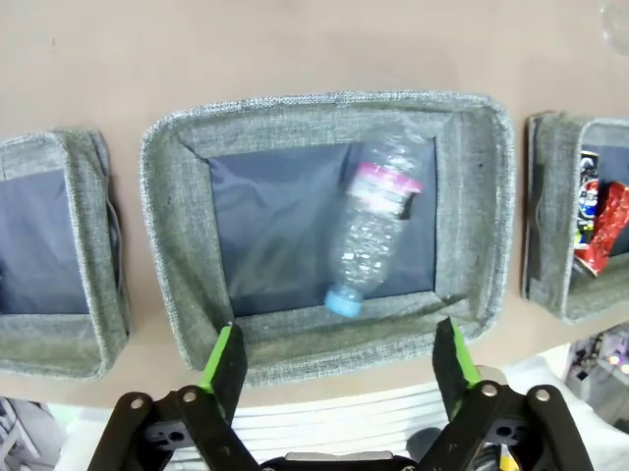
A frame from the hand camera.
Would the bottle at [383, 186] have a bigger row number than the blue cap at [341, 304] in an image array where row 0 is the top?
no

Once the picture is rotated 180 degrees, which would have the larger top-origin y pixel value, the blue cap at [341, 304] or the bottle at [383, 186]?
the bottle

